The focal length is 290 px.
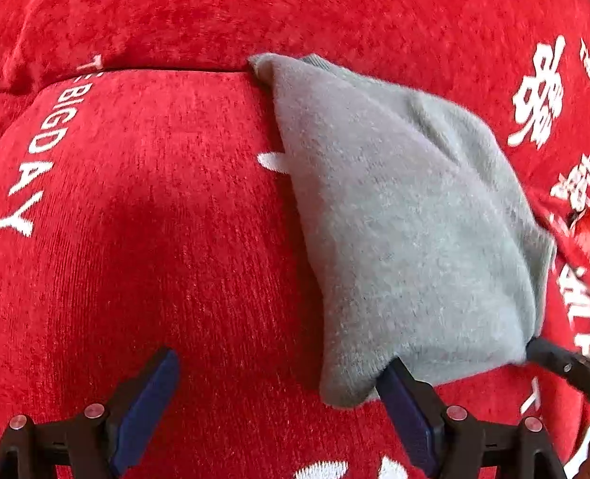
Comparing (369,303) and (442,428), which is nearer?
(442,428)

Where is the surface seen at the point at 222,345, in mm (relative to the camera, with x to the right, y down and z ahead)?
(-34, 50, 131)

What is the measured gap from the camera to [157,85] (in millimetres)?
233

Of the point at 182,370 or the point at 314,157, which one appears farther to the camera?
the point at 314,157

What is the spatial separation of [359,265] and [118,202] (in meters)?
0.141

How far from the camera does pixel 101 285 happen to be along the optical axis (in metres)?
0.125

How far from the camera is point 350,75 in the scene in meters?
0.255

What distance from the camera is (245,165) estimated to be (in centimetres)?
19.8

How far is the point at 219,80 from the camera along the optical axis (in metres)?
0.258

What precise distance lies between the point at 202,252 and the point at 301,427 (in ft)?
0.343

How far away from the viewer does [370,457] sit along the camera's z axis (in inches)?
4.73

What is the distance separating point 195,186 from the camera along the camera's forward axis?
0.176 m

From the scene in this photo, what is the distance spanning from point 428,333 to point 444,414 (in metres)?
0.052

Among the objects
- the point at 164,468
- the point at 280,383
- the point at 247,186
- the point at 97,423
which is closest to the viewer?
the point at 97,423

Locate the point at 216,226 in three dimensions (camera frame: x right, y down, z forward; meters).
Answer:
(-0.045, -0.008, 0.165)

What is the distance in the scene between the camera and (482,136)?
0.768ft

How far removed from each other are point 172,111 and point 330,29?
0.544 feet

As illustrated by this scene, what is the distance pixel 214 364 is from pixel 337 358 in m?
0.057

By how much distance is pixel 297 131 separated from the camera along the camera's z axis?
0.187 meters

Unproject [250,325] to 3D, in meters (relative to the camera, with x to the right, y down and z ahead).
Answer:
(-0.022, 0.043, 0.140)

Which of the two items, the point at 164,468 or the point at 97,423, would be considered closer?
the point at 97,423

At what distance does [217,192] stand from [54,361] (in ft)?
0.443

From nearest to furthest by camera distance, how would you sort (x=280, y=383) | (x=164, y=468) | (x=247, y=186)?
1. (x=164, y=468)
2. (x=280, y=383)
3. (x=247, y=186)
